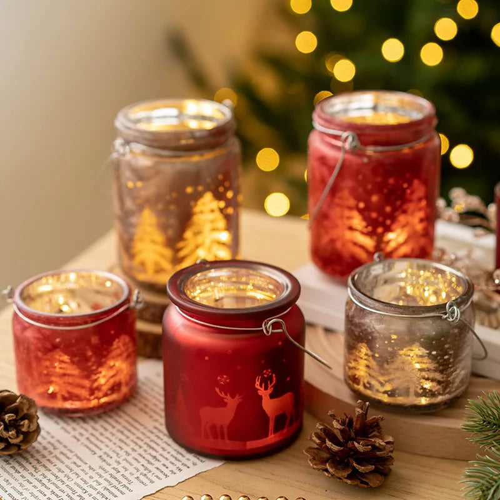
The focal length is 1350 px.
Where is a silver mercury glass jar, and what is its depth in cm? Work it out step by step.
Pixel: (175, 187)
Edge pixels: (162, 290), (183, 99)
Span in the image = √((183 − 162)² + (290 − 99)²) = 192 px
Actual span ≈ 12.5 cm
Distance from the camera = focal length × actual span / span in the image = 1350 × 12.5 / 192 = 87.9 cm
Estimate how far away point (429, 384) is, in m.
0.77
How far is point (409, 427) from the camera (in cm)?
78.1
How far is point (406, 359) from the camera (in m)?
0.76
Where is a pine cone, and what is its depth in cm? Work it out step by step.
Pixel: (352, 449)
Edge pixels: (310, 438), (393, 459)
Span in the image = √((393 − 310)² + (459 − 438)²) = 86 px
Actual span ≈ 4.7 cm
Distance from the camera = focal length × actual span / span in the image = 1350 × 4.7 / 86 = 73.8 cm
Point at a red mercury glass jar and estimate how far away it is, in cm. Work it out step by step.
Pixel: (232, 359)
Edge pixels: (230, 260), (234, 457)
Span in the image = √((234 − 230)² + (457 − 260)²) = 197 px
Actual span ≈ 11.1 cm
Distance from the camera = focal length × actual span / span in the image = 1350 × 11.1 / 197 = 76.1 cm
